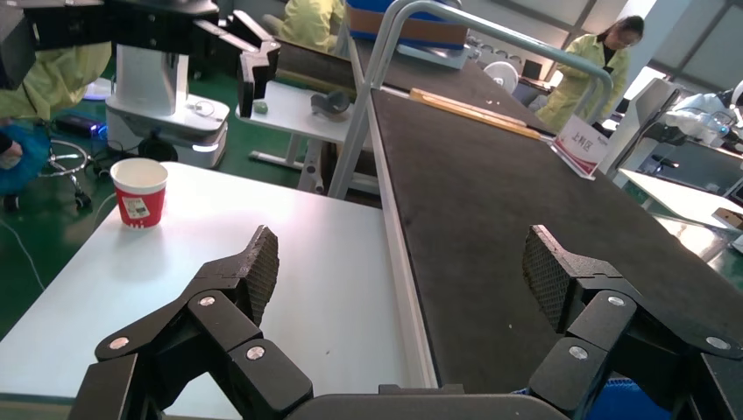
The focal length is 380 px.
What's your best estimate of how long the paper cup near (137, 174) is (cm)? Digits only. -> 12.1
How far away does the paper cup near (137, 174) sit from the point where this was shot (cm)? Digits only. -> 63.8
